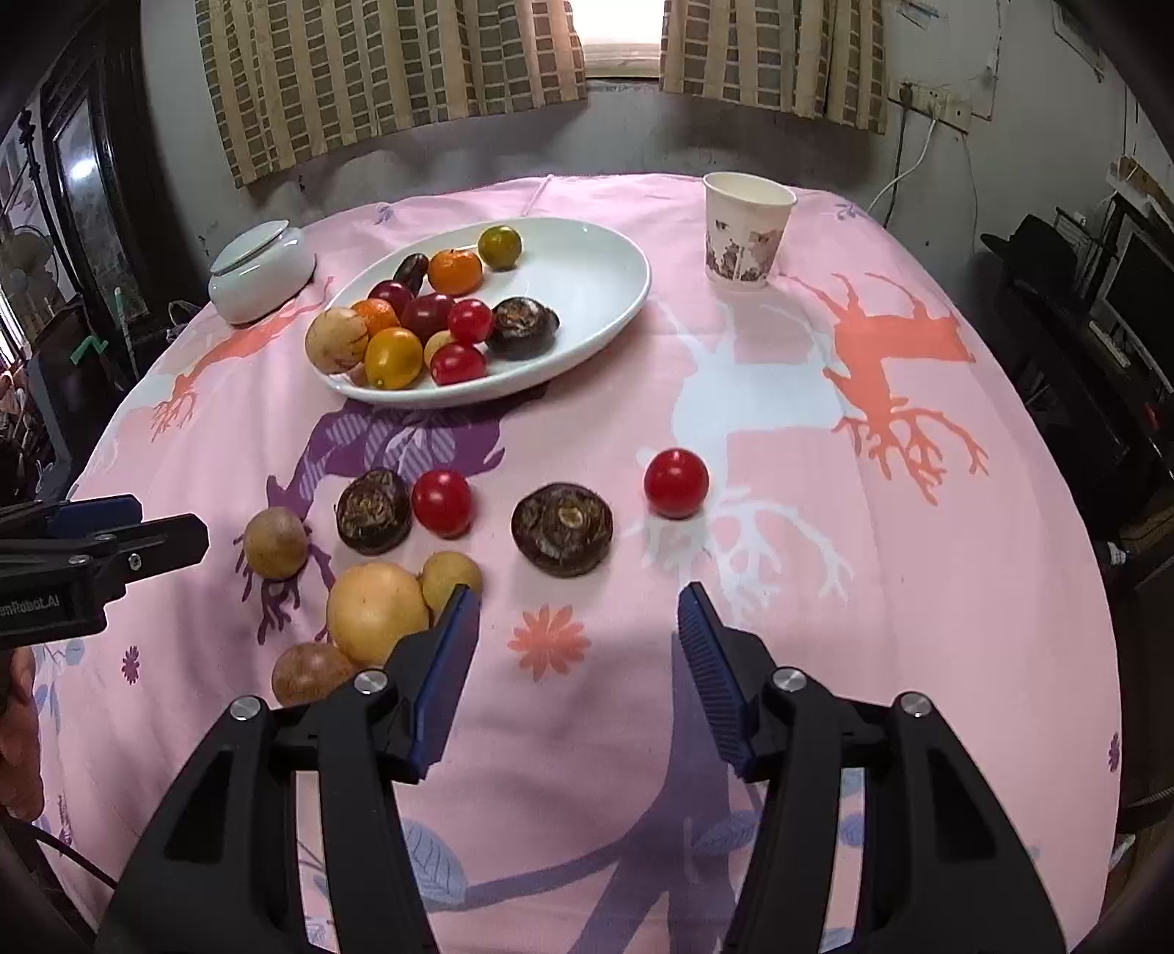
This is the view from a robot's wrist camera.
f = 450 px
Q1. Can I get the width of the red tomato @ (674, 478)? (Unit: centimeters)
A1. 2.9 centimeters.

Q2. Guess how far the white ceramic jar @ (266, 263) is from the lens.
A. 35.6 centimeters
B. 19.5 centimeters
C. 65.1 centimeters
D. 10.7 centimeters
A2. A

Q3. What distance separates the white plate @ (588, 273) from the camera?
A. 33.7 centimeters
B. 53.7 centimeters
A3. A

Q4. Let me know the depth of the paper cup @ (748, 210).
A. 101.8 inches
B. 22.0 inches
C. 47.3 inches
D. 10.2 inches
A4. D

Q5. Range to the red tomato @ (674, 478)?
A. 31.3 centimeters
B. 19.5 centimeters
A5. B

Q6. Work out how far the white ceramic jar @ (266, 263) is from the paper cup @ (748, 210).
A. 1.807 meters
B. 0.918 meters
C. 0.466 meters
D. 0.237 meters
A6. C

